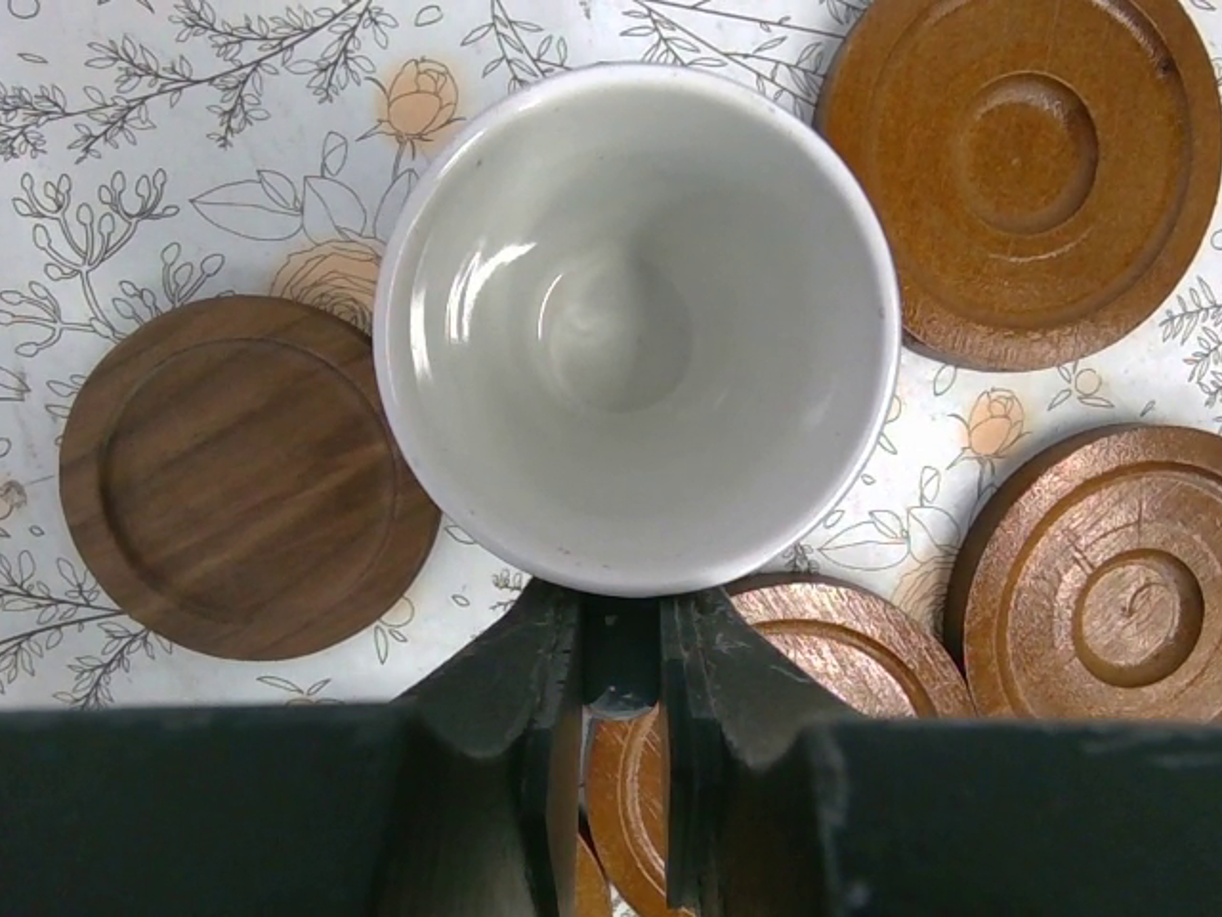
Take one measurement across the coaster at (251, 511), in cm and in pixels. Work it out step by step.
Physical size ≈ 8.8 cm
Edges: (169, 314), (308, 652)
Apparent size = √((308 - 169)² + (652 - 314)²) = 365 px
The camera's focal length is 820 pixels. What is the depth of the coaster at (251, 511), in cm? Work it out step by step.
Distance = focal length × physical size / apparent size = 820 × 8.8 / 365 = 19.8 cm
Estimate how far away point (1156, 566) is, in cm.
23.1
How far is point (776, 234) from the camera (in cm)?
11.4
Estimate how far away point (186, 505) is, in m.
0.198
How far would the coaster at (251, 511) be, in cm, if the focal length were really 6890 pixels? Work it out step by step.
Distance = focal length × physical size / apparent size = 6890 × 8.8 / 365 = 166.1 cm
